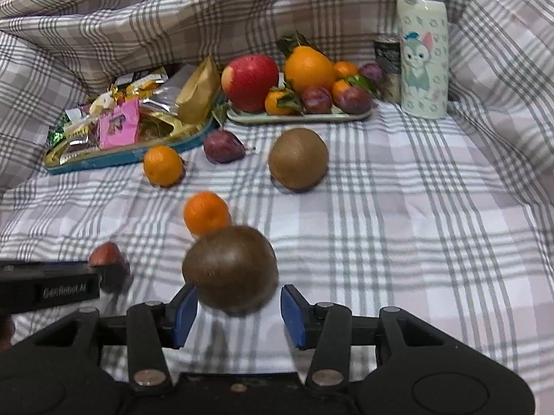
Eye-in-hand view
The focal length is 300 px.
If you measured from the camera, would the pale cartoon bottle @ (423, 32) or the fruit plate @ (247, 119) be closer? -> pale cartoon bottle
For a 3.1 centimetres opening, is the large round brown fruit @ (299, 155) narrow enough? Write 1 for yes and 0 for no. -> 0
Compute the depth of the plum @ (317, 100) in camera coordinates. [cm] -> 32.5
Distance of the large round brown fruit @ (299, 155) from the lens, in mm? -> 261
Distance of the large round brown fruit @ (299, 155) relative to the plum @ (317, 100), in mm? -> 110
